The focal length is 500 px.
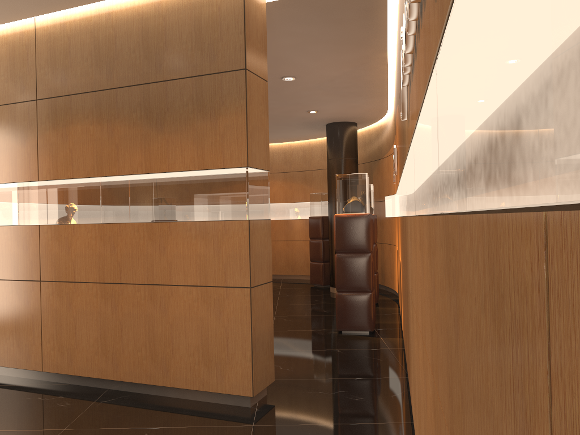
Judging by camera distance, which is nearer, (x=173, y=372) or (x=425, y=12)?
(x=425, y=12)

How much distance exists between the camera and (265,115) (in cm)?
413

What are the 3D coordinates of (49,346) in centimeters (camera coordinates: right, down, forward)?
(-219, 118, 457)

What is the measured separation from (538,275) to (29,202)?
16.3 feet

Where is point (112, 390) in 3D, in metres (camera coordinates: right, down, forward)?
(-1.53, 1.50, 4.35)

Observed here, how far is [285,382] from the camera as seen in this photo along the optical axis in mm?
4453

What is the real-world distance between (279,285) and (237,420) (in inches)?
291

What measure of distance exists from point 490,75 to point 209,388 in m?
3.75

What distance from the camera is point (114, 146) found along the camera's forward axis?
428 centimetres

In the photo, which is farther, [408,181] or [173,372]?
[173,372]

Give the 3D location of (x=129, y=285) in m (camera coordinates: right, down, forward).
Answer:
(-1.35, 0.57, 4.23)

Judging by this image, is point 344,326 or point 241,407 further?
point 344,326

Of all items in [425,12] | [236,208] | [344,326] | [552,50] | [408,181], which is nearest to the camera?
[552,50]

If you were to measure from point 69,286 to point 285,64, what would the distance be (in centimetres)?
347

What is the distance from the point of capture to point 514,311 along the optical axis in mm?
524

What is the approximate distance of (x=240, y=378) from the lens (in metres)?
3.85

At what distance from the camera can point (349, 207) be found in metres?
6.30

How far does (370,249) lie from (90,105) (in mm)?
3574

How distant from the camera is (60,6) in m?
4.29

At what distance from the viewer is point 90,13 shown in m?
4.38

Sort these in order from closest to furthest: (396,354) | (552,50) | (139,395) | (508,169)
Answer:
(552,50)
(508,169)
(139,395)
(396,354)

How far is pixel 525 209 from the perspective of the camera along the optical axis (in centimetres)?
49

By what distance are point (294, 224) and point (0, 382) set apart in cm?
811
